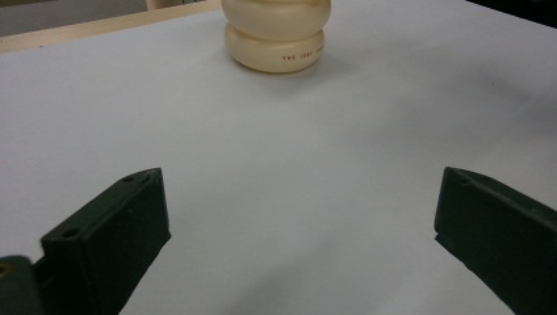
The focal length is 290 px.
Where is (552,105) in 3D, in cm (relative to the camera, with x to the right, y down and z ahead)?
(27.1, -5.2, 28.1)

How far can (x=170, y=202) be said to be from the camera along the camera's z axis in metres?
0.17

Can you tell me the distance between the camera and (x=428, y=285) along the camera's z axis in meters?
0.15

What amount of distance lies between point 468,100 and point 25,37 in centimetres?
50.4

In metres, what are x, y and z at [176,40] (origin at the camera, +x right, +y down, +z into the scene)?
(-0.114, -0.132, 0.317)

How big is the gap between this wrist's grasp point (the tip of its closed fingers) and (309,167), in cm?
8.8

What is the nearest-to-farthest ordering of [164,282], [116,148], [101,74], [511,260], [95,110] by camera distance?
[511,260], [164,282], [116,148], [95,110], [101,74]

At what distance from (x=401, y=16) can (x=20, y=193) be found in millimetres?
486

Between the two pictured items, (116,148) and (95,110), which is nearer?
(116,148)

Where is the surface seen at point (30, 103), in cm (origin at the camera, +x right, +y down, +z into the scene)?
(-19.6, -4.4, 22.4)

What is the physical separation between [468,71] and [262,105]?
245 millimetres

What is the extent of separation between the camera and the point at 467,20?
436 millimetres

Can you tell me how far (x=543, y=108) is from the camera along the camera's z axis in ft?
0.91

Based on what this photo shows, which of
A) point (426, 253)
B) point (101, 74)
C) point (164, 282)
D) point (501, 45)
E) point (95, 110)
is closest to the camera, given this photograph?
point (164, 282)

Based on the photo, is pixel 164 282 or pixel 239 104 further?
pixel 239 104

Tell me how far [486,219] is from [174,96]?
0.772 feet

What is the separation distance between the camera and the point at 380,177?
0.20m

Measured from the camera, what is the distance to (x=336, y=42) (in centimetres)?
34.5

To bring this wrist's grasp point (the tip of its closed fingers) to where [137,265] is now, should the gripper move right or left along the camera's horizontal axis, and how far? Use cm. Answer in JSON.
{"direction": "left", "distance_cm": 4.3}

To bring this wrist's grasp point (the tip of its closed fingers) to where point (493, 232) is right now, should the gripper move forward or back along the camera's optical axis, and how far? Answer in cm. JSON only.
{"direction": "back", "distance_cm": 4.6}

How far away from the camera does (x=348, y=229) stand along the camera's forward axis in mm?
169

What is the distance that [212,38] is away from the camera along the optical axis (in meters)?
0.33

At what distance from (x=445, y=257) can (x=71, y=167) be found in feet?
0.78

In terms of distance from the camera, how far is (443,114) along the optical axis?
257 mm

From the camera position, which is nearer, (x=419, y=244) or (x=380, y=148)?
(x=419, y=244)

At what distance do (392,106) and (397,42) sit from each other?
14.7 centimetres

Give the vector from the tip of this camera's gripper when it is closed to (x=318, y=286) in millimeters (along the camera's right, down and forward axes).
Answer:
(11, 58, 31)
